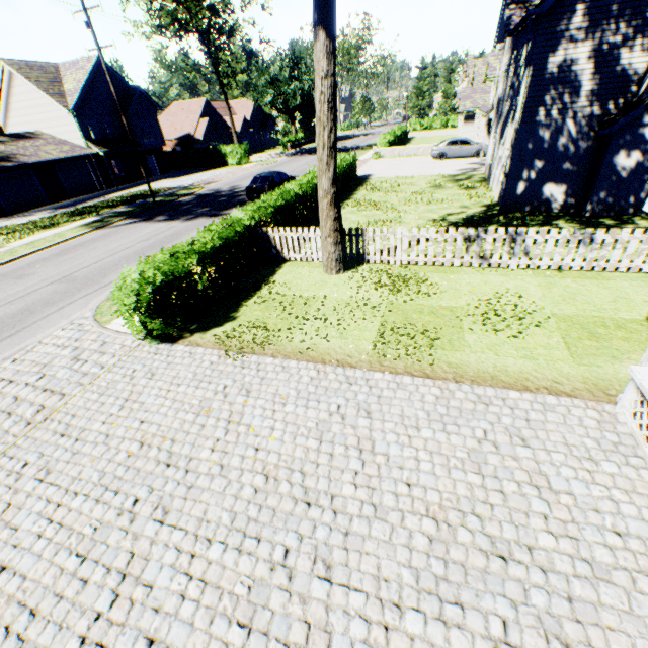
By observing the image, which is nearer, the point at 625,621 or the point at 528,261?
the point at 625,621

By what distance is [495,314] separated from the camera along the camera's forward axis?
8.09m

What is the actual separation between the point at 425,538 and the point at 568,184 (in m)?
15.7

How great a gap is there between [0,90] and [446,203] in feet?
139

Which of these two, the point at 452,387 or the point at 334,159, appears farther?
the point at 334,159

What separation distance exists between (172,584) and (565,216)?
1738 cm

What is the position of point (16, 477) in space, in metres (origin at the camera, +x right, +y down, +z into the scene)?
(-5.20, 2.60, 5.48)

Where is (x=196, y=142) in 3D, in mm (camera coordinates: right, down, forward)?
(-17648, -25242, 45000)

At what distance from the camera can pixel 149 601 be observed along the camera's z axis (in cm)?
386

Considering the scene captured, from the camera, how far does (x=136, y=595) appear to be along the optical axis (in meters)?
3.92

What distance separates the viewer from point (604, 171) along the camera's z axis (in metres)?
12.6

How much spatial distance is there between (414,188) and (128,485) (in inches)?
834

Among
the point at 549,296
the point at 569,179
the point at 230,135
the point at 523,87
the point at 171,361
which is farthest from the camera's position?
the point at 230,135

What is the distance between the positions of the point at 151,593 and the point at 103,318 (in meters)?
8.16

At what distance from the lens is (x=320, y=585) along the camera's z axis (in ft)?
12.6

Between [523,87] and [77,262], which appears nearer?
[523,87]

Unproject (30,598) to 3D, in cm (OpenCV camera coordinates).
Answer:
(-362, 339, 400)

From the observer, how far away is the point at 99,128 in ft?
107

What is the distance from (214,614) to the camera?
3.70 m

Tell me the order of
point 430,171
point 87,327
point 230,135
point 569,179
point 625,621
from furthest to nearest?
point 230,135, point 430,171, point 569,179, point 87,327, point 625,621

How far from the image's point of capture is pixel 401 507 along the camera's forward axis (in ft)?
14.7

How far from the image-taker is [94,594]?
397 centimetres

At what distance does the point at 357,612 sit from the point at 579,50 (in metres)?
17.5
